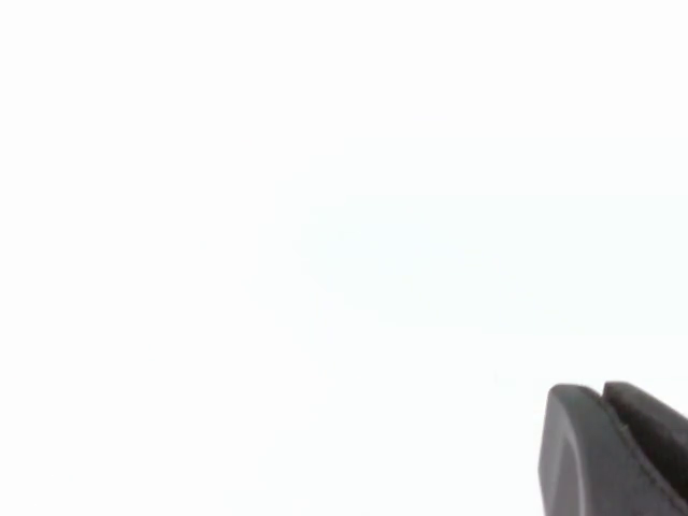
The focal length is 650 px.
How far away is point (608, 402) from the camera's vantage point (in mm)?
103

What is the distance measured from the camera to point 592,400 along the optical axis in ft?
0.33

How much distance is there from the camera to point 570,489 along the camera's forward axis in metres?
0.10

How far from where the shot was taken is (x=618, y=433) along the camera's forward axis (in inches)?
3.57

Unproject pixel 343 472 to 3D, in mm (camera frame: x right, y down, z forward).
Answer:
(3, 158, 501)

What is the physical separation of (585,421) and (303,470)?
43.3 centimetres

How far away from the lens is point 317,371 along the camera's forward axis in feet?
1.63

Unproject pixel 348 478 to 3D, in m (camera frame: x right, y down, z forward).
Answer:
(0.007, 0.163, 0.501)

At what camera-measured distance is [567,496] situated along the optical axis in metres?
0.10

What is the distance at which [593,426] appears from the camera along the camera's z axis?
0.305ft

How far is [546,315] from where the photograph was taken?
1.595ft

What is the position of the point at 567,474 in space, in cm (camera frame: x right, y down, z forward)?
(3.5, 3.2, 10.0)

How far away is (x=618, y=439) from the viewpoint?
0.292 feet
